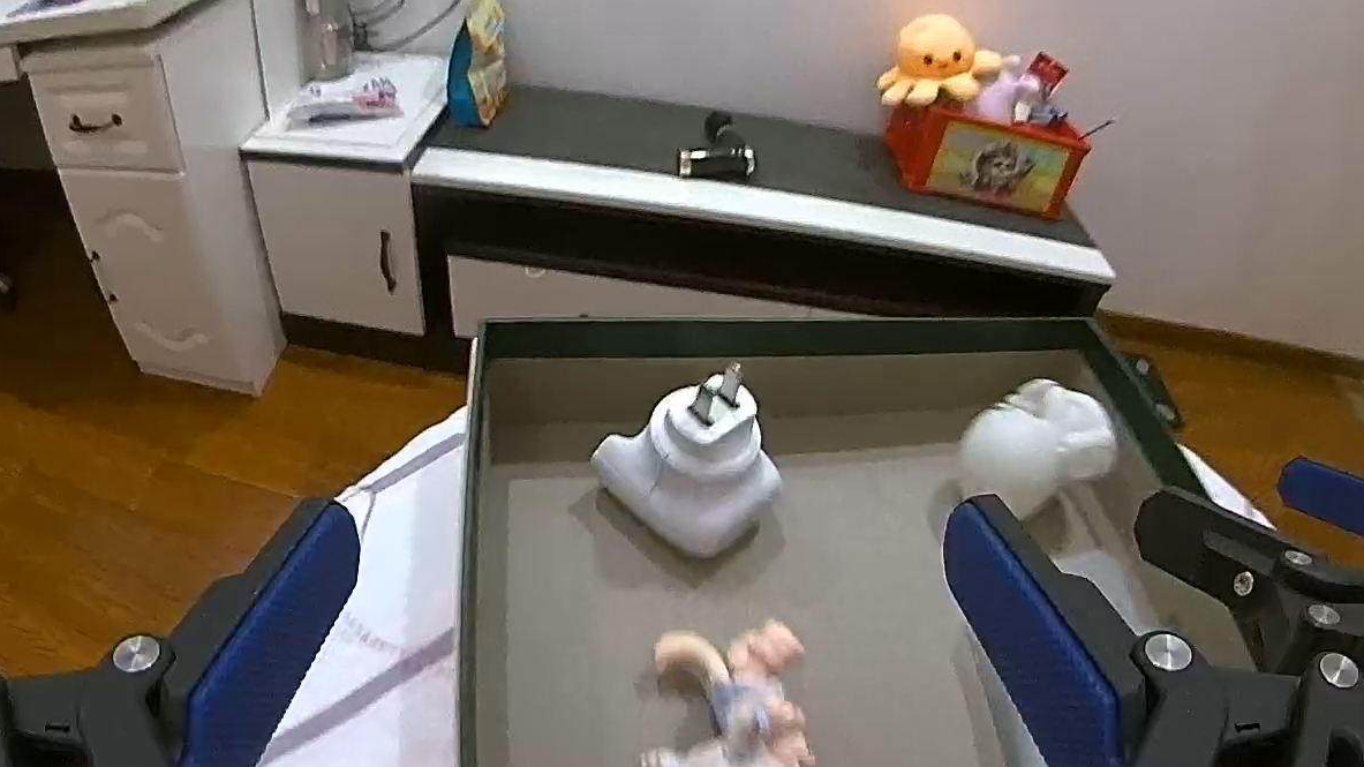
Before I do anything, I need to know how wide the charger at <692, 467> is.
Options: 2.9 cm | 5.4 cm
5.4 cm
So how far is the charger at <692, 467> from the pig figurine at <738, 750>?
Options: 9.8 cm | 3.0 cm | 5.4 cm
9.8 cm
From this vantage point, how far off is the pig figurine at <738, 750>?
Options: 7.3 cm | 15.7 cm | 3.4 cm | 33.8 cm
15.7 cm
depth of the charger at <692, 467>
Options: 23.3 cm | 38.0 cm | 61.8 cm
23.3 cm
